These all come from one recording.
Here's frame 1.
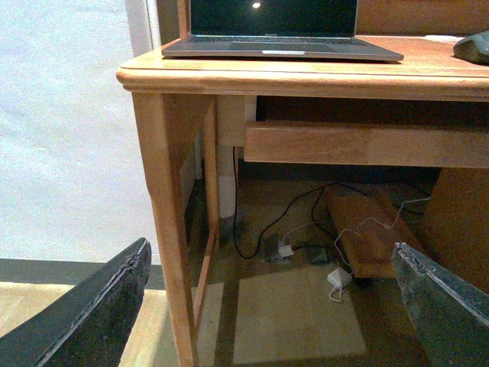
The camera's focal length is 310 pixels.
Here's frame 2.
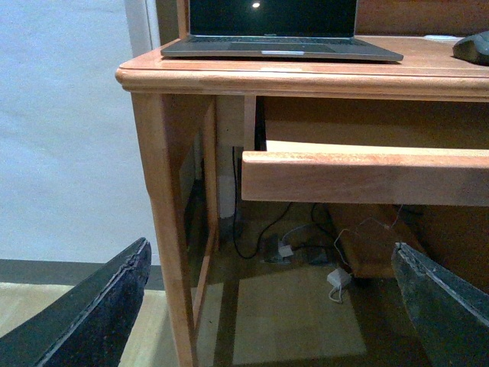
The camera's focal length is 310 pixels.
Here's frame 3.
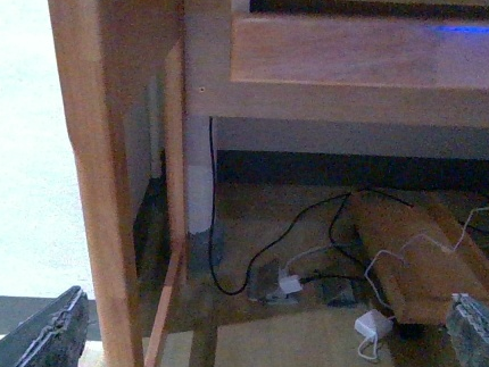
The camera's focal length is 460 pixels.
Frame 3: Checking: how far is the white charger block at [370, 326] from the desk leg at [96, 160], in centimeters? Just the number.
77.7
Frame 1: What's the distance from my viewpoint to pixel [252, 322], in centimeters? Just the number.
86.3
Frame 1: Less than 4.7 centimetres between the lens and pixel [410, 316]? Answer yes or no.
no
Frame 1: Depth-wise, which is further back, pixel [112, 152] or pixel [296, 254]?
pixel [296, 254]
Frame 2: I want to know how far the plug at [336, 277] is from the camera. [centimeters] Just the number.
97.8
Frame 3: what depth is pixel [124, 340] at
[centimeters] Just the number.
49.5
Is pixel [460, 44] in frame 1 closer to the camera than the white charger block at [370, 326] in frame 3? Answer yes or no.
yes
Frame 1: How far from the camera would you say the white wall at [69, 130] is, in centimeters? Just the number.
67.3
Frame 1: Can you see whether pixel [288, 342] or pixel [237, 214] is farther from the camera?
pixel [237, 214]
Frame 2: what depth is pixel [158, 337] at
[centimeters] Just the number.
81.8
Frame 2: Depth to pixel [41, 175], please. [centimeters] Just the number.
73.1
